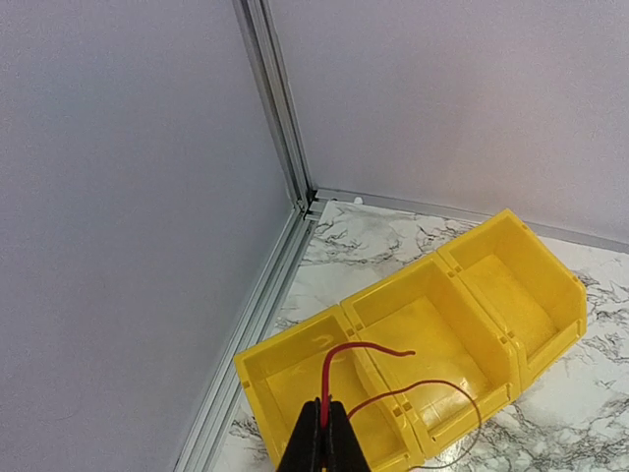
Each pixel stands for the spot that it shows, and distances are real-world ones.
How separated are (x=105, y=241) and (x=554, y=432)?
492 millimetres

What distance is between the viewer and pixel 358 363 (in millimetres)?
299

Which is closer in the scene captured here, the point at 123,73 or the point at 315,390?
the point at 123,73

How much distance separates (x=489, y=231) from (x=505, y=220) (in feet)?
0.09

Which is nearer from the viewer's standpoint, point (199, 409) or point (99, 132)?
point (99, 132)

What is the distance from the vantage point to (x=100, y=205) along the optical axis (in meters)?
0.23

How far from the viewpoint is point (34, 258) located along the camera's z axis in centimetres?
17.6

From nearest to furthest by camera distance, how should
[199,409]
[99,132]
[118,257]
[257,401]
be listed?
[99,132] < [118,257] < [257,401] < [199,409]

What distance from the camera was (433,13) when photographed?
27.9 cm

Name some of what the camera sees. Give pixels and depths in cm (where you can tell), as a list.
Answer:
- red wire (325, 379)
- bin (295, 339): 32.4 cm

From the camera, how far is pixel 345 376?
354mm

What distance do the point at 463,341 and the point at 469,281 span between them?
78 mm

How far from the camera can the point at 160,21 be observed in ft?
0.77

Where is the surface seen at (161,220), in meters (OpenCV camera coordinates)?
(-0.156, -0.021, 0.300)

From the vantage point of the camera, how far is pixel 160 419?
12.56 inches

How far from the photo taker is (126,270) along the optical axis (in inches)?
10.43

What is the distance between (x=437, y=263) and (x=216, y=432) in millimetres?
323

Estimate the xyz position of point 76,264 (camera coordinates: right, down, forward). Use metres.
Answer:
(-0.193, 0.017, 0.213)
